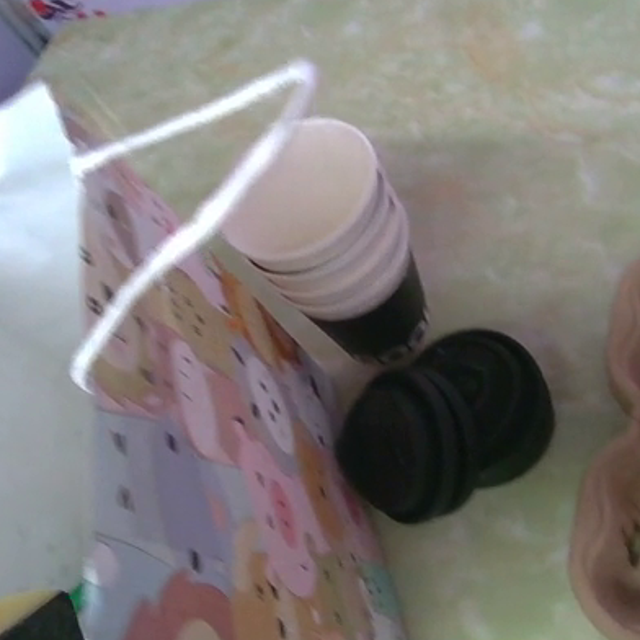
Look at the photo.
To measure how far the loose lids located at (451, 422) is from the gripper, holding the tape's zero end at the gripper, which way would the tape run as seen from the camera, left or right? right
Moving the loose lids located at (451, 422) which way, right or left, would make it less off-centre in the picture? left
